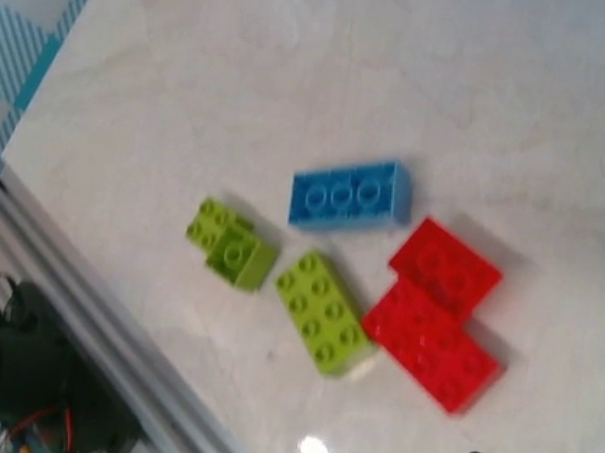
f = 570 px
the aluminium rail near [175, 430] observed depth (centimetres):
35
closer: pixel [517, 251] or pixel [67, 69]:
pixel [517, 251]
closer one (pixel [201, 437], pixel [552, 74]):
pixel [552, 74]
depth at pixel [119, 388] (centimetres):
39
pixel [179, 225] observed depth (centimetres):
40
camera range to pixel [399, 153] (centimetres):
33
